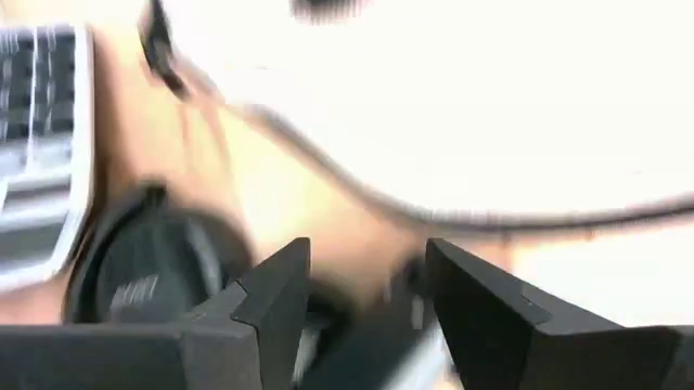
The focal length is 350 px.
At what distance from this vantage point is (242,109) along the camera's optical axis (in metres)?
0.215

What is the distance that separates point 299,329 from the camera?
9.0 centimetres

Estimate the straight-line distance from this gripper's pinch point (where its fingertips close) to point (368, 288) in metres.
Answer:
0.101

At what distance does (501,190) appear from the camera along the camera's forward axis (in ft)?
0.704

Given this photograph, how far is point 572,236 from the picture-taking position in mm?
213

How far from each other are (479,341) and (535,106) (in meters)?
0.196

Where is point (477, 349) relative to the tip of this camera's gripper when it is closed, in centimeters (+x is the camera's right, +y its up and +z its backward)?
(1.8, -1.5, 3.4)

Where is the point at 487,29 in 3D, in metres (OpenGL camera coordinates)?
(0.093, 0.108, -0.228)

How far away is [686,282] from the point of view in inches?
8.37

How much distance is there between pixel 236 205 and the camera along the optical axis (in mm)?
207

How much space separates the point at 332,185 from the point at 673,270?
215 mm

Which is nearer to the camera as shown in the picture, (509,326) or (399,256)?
(509,326)

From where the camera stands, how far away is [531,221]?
0.699 ft

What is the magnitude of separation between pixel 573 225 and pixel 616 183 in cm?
4.1

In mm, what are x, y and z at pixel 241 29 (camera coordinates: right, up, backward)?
(-66, 105, -222)

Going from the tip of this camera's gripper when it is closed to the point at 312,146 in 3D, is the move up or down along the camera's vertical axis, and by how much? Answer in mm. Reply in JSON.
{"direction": "up", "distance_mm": 48}

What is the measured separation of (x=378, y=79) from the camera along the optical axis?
0.725 feet

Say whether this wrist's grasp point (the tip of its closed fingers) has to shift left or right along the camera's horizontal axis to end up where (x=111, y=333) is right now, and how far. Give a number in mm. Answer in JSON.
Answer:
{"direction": "left", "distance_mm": 33}

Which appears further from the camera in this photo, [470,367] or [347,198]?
[347,198]

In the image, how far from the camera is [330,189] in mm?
211

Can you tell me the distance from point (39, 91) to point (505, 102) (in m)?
0.281

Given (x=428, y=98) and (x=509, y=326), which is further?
(x=428, y=98)

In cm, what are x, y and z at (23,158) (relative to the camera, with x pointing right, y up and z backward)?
(-18.3, 2.1, -19.8)

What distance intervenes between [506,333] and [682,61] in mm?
281

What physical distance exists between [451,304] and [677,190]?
229 mm
